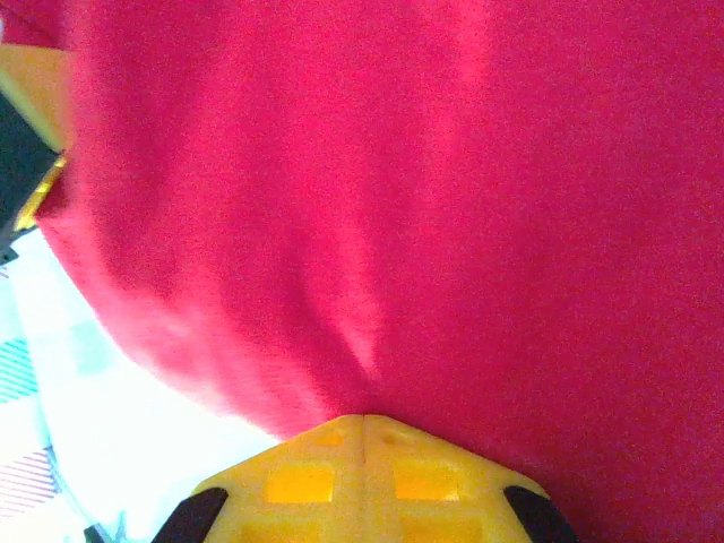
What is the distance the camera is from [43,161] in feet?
0.45

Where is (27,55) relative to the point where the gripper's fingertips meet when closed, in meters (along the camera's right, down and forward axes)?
(-0.102, -0.102, 0.042)

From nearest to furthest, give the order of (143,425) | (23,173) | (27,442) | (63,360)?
(23,173) < (143,425) < (63,360) < (27,442)

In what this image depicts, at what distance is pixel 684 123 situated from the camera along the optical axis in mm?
62

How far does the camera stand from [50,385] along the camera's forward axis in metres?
0.51

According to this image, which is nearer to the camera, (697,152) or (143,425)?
(697,152)

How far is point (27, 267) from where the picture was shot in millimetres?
455

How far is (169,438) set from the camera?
0.837 ft

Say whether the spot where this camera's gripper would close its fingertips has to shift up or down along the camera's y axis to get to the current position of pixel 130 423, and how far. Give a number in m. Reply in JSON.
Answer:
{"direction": "down", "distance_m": 0.070}

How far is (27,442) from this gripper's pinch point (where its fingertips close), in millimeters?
770

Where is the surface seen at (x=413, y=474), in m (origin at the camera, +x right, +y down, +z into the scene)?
(0.009, 0.033, 0.072)

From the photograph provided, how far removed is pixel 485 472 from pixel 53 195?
0.17 meters

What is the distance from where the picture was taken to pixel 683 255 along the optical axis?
6.5 centimetres

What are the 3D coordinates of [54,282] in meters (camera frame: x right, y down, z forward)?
(-0.261, 0.008, 0.380)

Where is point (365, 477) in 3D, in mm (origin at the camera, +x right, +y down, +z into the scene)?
(1, 31, 66)

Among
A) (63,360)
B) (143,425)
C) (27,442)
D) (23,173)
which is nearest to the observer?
(23,173)

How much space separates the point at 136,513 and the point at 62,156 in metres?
0.32

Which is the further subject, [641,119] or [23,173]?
[23,173]

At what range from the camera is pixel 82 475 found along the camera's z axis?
0.48 meters

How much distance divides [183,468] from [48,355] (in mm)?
332

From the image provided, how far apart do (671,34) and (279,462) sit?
0.281ft

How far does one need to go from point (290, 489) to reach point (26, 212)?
5.16 inches

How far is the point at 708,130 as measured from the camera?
6.1 cm

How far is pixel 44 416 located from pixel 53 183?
0.67 m

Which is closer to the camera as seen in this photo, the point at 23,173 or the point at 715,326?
the point at 715,326

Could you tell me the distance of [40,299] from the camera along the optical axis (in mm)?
440

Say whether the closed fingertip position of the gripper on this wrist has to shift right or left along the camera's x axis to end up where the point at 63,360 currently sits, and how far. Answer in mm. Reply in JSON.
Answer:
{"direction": "left", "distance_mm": 283}
